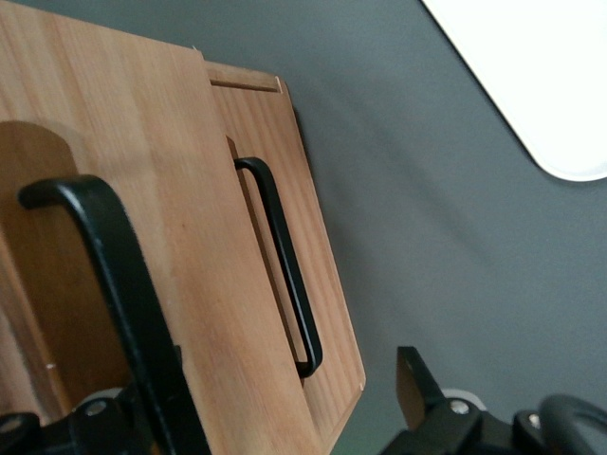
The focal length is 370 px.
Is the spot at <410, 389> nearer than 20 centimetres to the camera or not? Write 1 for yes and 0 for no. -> 1
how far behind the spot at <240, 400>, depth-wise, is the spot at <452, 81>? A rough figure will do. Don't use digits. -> twelve centimetres
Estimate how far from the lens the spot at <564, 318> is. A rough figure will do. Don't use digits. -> thirty-one centimetres
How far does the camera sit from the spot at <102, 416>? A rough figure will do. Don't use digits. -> nine centimetres
